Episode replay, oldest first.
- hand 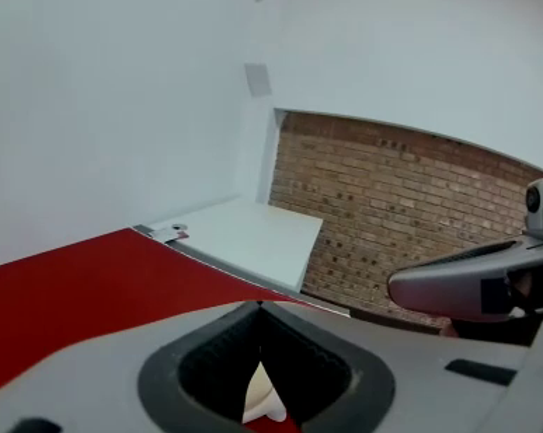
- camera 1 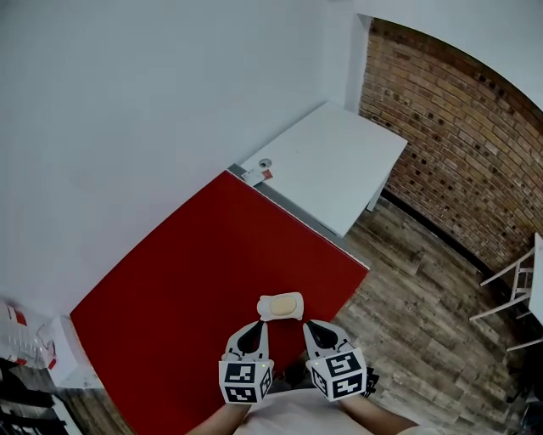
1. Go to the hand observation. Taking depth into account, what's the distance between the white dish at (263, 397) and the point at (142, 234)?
68.1 cm.
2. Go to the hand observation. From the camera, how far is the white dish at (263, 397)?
27.3 cm.
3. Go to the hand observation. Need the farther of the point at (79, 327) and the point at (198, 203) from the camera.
The point at (198, 203).
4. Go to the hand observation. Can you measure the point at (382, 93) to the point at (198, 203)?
135.2 cm.
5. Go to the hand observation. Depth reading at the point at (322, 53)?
121.4 cm.
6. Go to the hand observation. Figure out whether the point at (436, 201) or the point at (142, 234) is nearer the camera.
The point at (142, 234).
